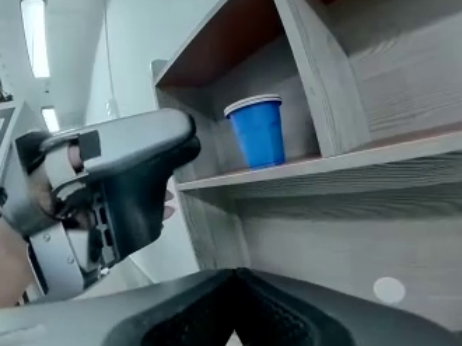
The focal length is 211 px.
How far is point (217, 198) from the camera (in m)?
0.449
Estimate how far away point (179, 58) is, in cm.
31.1
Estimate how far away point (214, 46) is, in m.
0.306
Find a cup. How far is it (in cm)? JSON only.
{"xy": [256, 129], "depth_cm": 24.3}
